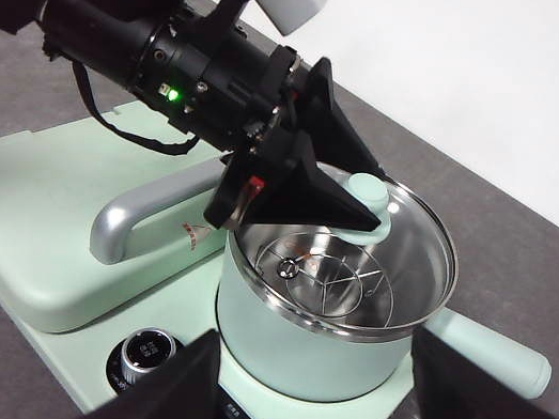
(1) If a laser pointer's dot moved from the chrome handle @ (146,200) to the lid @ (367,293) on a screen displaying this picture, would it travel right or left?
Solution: Right.
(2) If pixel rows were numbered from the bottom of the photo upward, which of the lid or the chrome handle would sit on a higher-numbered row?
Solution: The chrome handle.
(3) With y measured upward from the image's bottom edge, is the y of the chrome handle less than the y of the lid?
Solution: No.
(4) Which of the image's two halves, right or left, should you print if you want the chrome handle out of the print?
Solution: Right.
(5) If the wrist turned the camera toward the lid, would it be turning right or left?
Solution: Right.
